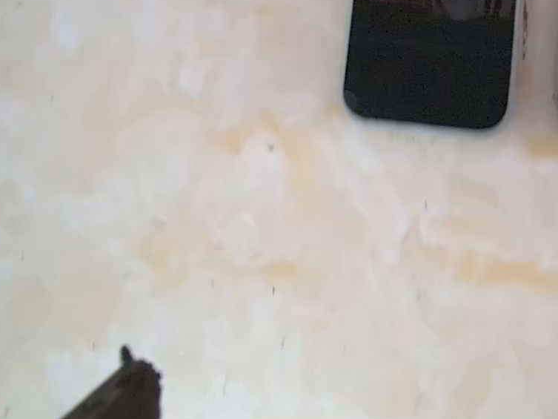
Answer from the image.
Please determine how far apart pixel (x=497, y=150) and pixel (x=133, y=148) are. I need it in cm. 16.2 cm
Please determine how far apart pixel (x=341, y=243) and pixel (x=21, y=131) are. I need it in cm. 15.5 cm
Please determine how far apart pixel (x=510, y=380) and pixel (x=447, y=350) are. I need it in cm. 2.8 cm
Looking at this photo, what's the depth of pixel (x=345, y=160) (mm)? 217 mm
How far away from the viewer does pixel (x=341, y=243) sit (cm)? 21.9 cm
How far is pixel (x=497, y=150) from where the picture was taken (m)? 0.198 m
